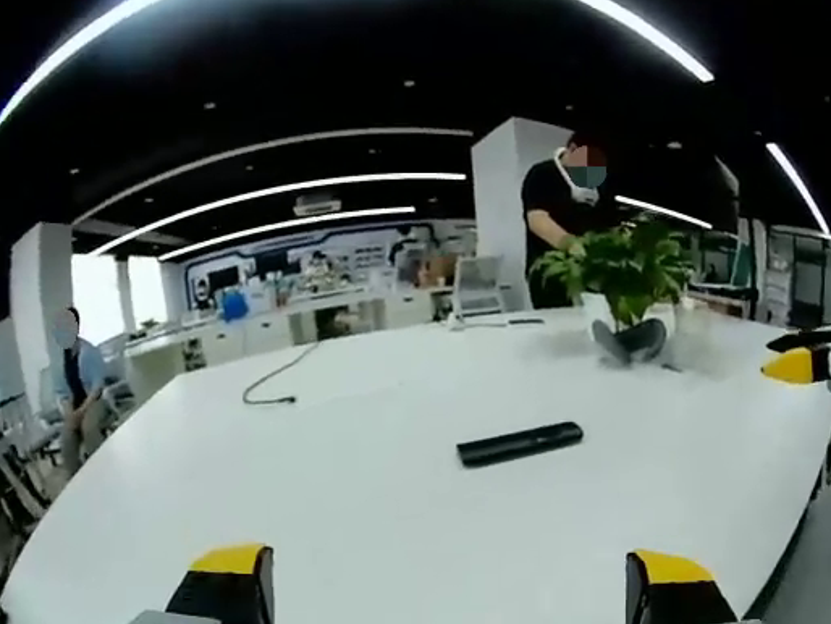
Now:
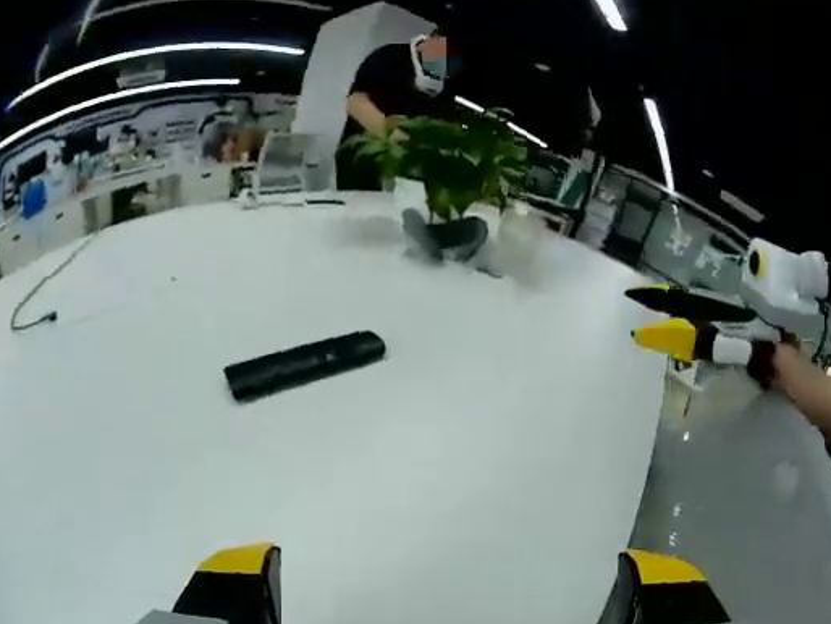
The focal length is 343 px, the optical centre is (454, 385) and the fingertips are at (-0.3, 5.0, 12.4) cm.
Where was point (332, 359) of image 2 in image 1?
[541, 441]
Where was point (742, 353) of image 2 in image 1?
out of view
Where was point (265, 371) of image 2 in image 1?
[489, 447]
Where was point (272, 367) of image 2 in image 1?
[494, 445]
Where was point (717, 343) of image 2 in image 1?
[830, 360]
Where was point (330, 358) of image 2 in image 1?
[540, 440]
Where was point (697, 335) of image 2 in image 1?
[812, 356]
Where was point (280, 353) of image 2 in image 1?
[501, 436]
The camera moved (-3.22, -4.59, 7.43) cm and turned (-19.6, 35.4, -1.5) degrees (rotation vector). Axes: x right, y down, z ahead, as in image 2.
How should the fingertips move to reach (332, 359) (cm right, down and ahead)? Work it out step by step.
Match in image 1: (541, 441)
Lens distortion: too large to triangulate
Depth by eye: about 28.5 cm
Right of the camera: about -10.6 cm
Down from the camera: about -2.3 cm
From the fingertips = (right, down, depth) - fingertips = (-10.6, -2.3, 28.5) - (-0.3, 5.0, 12.4) = (-10.3, -7.3, 16.1) cm
Would closing now pinch that exact spot? no
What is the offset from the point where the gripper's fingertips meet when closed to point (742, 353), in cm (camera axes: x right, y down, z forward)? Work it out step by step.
Match in image 1: out of view, so can't triangulate
Depth by eye: about 19.5 cm
Right of the camera: about 22.5 cm
Down from the camera: about -2.5 cm
From the fingertips = (right, down, depth) - fingertips = (22.5, -2.5, 19.5) - (-0.3, 5.0, 12.4) = (22.8, -7.5, 7.1) cm
Would closing now pinch that exact spot? no
